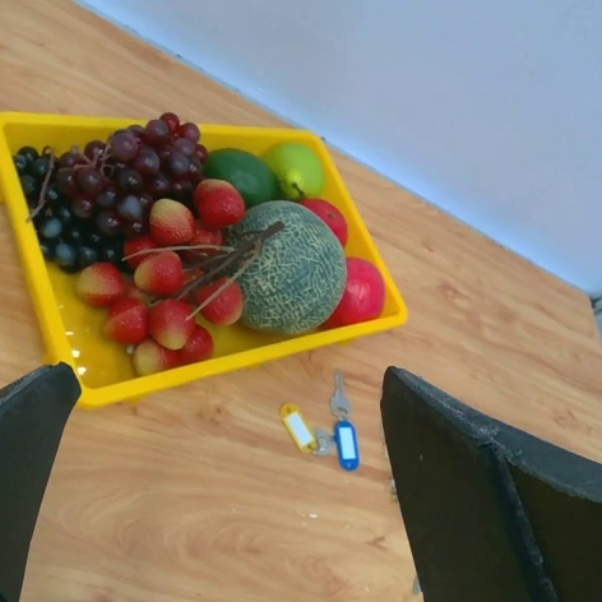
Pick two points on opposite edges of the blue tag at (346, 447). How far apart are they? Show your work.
True size ≈ 4.8 cm
Opposite edges: (342, 420), (351, 470)
Size in pixels = √((351 - 342)² + (470 - 420)²) = 51 px
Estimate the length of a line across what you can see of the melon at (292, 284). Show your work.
True size ≈ 11.4 cm
Opposite edges: (286, 201), (296, 333)
Size in pixels = √((296 - 286)² + (333 - 201)²) = 132 px
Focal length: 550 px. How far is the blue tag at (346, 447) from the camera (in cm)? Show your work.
Distance from the camera = focal length · true size / size in pixels = 550 · 4.8 / 51 = 51.8 cm
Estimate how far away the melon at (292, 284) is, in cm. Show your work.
Distance from the camera = focal length · true size / size in pixels = 550 · 11.4 / 132 = 47.5 cm
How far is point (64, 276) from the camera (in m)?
0.462
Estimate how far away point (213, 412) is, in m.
0.483
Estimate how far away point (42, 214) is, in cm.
43.3
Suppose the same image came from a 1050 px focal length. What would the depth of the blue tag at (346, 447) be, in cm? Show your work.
Distance from the camera = focal length · true size / size in pixels = 1050 · 4.8 / 51 = 98.8 cm
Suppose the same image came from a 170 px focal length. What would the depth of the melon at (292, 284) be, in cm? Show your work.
Distance from the camera = focal length · true size / size in pixels = 170 · 11.4 / 132 = 14.7 cm
